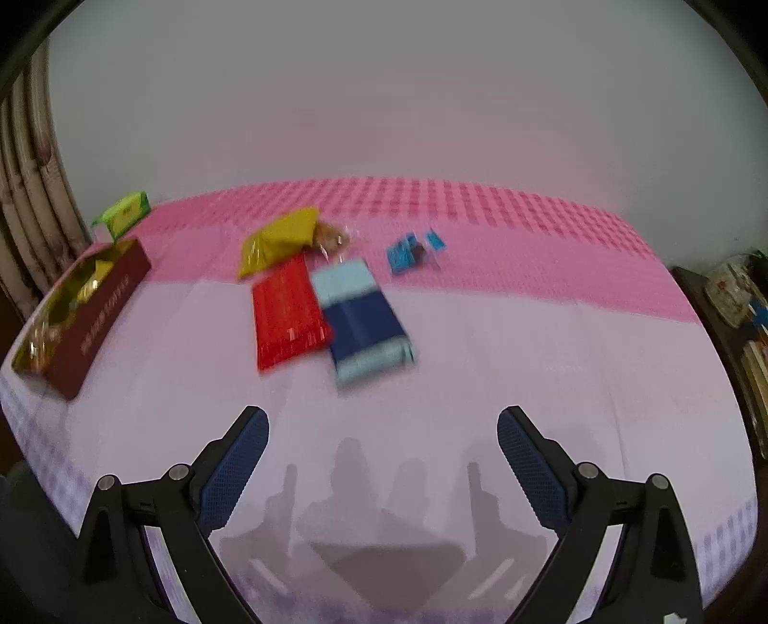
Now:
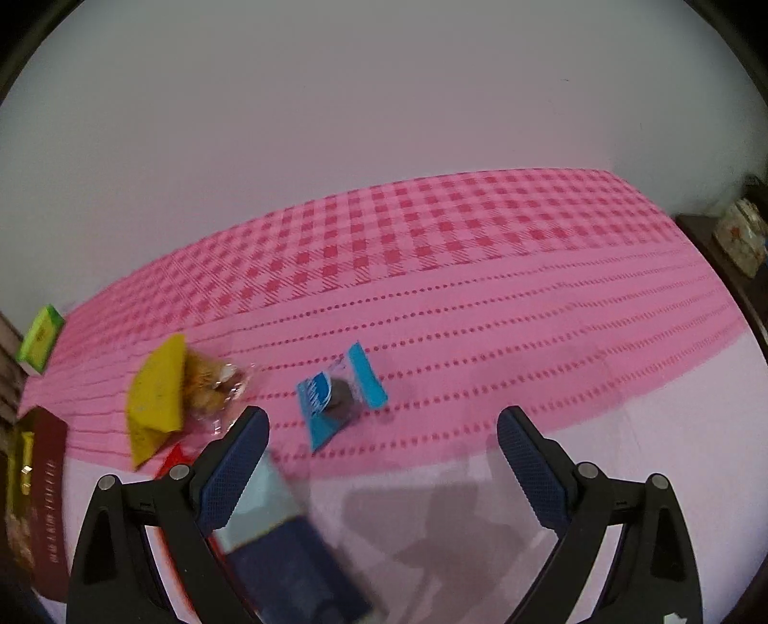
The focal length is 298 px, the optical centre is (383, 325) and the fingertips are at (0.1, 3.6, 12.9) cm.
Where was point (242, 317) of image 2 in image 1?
[351, 220]
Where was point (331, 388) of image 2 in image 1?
[416, 241]
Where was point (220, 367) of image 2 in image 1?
[341, 229]
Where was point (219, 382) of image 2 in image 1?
[339, 236]
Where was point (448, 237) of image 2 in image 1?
[487, 214]
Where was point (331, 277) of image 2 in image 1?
[414, 214]
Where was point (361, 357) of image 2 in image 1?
[434, 235]
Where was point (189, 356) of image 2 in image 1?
[318, 220]
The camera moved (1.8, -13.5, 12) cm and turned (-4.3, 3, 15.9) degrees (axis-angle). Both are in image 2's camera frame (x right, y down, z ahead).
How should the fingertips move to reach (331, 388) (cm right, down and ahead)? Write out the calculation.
Match in image 1: (416, 241)
Lens distortion: small
Without the rotation = (416, 241) rotated by (4.3, -3, -15.9) degrees = (373, 213)
Parallax in y = 213 − 388 = -175 px
Pixels from centre = 213 − 325 = -112 px
Depth = (focal length × move down − pixels from centre × move ahead) / parallax = (298 × (-13.5) − (-112) × 12) / (-175) = (-4023 − (-1344)) / (-175) = -2679 / (-175) = 15.3 cm
Right of the camera = (x − centre x) × depth / focal length = (331 − 383) × 15.3 / 298 = -2.7 cm
Down from the camera = (y − centre y) × depth / focal length = (388 − 325) × 15.3 / 298 = 3.2 cm
From the fingertips = (right, down, depth) − fingertips = (-2.7, 3.2, 15.3) − (0.1, 3.6, 12.9) = (-2.8, -0.4, 2.4) cm
Is that point where the fingertips would close? no
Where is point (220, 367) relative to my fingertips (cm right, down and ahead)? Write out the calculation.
Match in image 1: (341, 229)
Lens distortion: too large to triangulate
Estimated depth ≈ 17.5 cm
Right of the camera ≈ -10.8 cm
Down from the camera ≈ 2.8 cm
From the fingertips = (right, down, depth) − fingertips = (-10.8, 2.8, 17.5) − (0.1, 3.6, 12.9) = (-10.9, -0.8, 4.6) cm
Is that point where the fingertips would close? no
